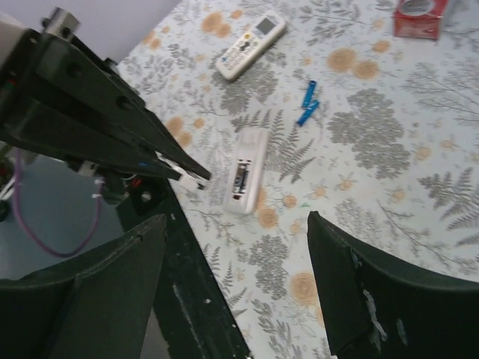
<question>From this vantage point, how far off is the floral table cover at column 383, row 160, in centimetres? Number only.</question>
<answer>36.9</answer>
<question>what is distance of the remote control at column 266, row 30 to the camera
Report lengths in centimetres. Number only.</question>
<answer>47.4</answer>
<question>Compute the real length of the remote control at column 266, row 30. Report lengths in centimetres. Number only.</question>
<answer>12.9</answer>
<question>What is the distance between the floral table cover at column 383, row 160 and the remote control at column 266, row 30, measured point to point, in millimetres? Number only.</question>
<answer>279</answer>
